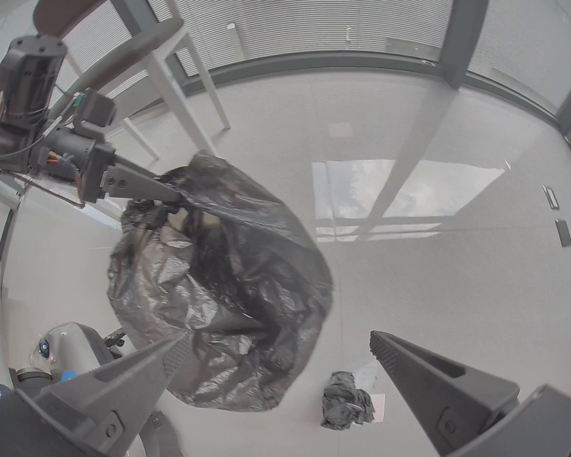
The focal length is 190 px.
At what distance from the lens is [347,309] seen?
40.0cm

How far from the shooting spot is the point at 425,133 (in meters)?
0.572

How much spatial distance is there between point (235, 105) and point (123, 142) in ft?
2.302

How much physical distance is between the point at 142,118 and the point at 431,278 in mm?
1534

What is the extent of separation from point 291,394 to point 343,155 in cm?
65.4

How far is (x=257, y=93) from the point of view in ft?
2.546

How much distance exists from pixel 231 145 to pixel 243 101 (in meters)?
0.284

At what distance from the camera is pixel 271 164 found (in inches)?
23.29

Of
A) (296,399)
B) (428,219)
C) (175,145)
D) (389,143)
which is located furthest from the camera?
(175,145)

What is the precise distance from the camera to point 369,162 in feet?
1.798

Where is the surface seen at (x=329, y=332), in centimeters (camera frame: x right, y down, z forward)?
(9.9, 22.7, 38.4)

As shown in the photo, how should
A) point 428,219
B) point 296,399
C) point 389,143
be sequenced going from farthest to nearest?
point 389,143 > point 428,219 > point 296,399

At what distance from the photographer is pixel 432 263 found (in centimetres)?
40.9

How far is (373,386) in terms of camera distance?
31.8 cm

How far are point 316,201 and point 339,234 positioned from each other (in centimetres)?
11.3

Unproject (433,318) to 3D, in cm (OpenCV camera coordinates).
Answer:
(35.0, 20.4, 35.7)

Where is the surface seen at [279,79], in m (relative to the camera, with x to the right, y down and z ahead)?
(-0.024, -0.725, 0.805)

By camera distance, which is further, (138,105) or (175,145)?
(175,145)

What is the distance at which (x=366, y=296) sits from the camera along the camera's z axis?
0.404 m

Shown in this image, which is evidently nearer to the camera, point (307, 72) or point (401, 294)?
point (401, 294)

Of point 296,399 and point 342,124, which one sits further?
point 342,124

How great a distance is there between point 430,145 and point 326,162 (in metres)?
0.390

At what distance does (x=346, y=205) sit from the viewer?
1.649 ft
